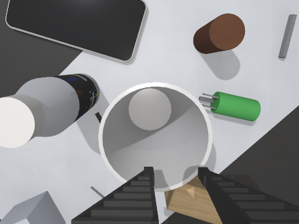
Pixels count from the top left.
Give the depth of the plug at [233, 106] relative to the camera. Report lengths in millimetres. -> 236
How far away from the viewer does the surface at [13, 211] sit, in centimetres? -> 27
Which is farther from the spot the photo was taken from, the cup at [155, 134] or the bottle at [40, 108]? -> cup
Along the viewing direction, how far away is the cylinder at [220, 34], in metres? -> 0.19
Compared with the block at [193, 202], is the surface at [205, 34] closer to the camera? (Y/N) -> Y
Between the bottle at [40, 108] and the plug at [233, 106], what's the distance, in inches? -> 8
